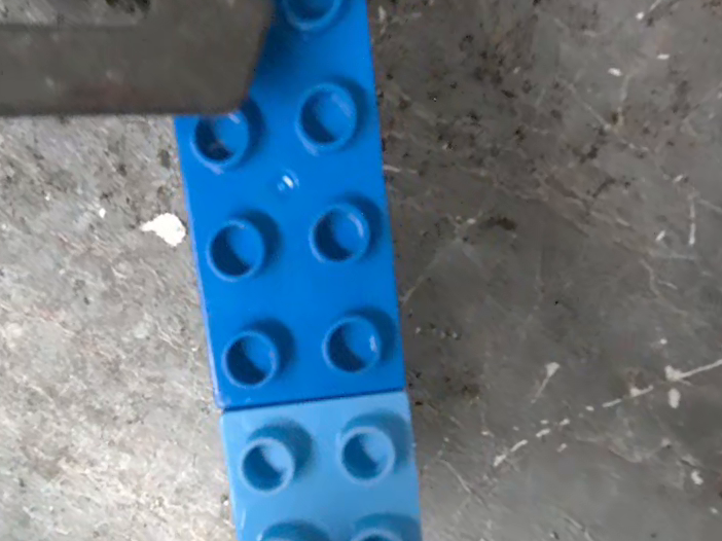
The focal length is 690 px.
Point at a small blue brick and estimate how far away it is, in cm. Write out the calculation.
Position in the image: (279, 164)
Edge pixels: (184, 183), (381, 163)
Span in the image = √((381 − 184)² + (183 − 163)²) = 198 px
Actual span ≈ 3.0 cm
Distance from the camera = focal length × actual span ÷ span in the image = 690 × 3.0 ÷ 198 = 10.5 cm
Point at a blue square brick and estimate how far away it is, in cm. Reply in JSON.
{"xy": [320, 460], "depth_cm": 11.2}
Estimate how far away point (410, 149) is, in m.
0.181
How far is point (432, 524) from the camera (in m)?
0.194
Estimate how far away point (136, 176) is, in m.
0.189
